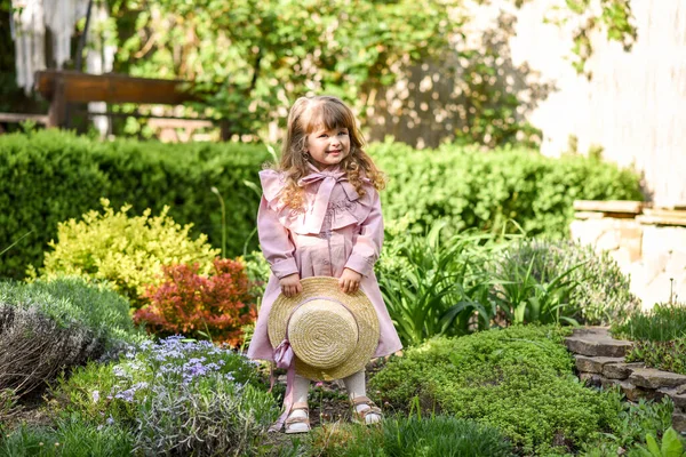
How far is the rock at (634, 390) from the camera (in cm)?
411.3
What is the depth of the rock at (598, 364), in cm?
437.1
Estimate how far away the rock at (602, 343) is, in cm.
447.7
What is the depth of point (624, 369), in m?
4.22
